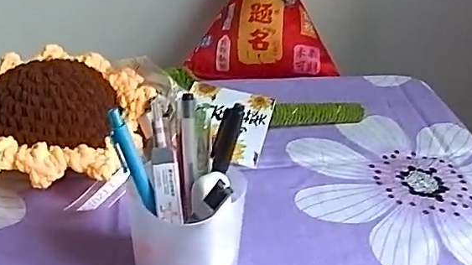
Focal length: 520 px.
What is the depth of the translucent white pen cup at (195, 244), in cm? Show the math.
Real span ~ 7.1 cm
Edge pixels: (134, 255), (240, 237)
Apparent span = sqrt((240 - 134)**2 + (255 - 237)**2) = 108 px
Depth = focal length * real span / apparent span = 520 * 7.1 / 108 = 34.2 cm
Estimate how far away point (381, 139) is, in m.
0.534
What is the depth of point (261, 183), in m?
0.472
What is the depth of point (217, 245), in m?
0.312
